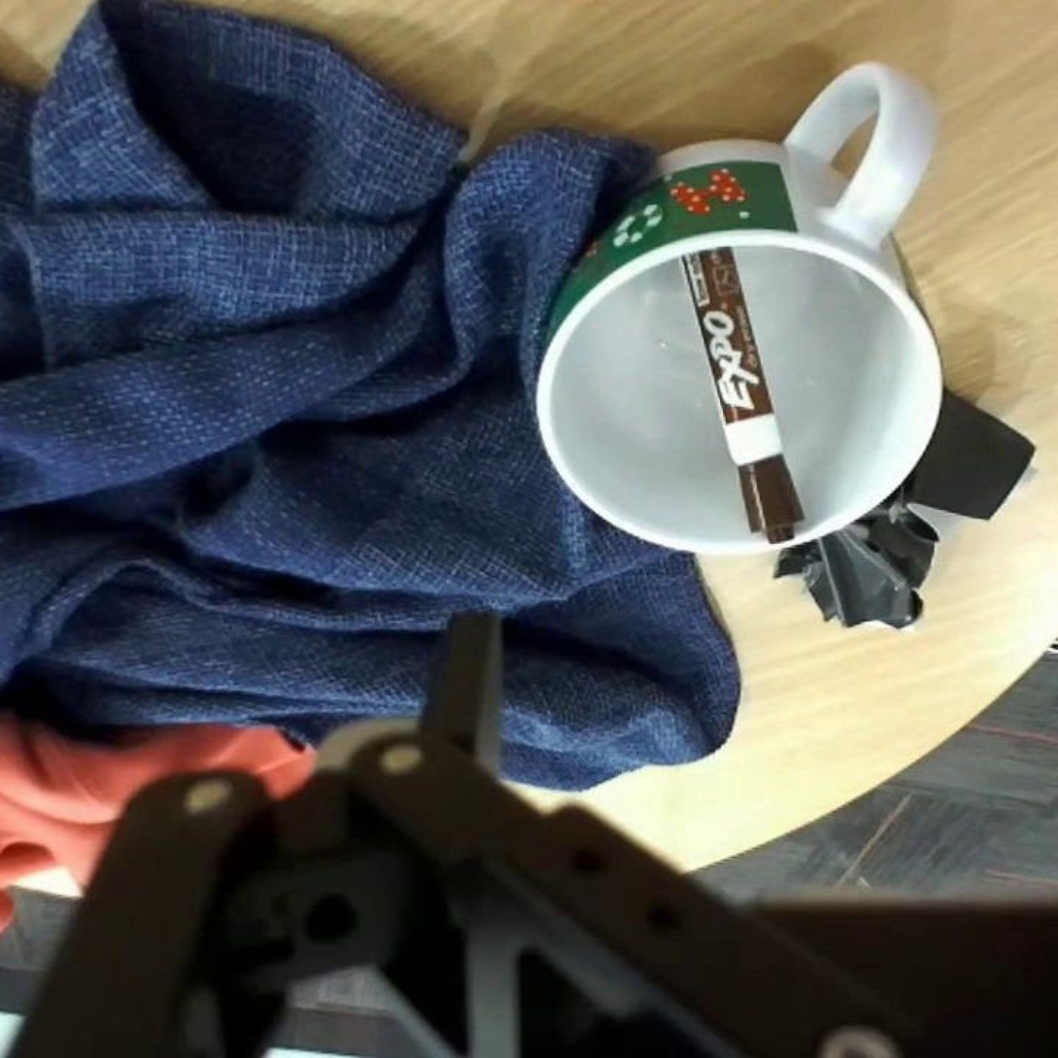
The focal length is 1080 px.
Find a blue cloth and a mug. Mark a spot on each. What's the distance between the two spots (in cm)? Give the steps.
Blue cloth: pixel (128, 306), depth ≈ 36.9 cm
Mug: pixel (748, 196), depth ≈ 29.6 cm
Gap in the image plane ≈ 20.1 cm
Depth gap = 36.9 − 29.6 = 7.3 cm
Distance = √(gap in the image plane² + depth gap²) = √(20.1² + 7.3²) = 21.4 cm
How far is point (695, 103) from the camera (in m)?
0.34
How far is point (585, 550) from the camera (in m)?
0.40
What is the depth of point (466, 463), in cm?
40.3
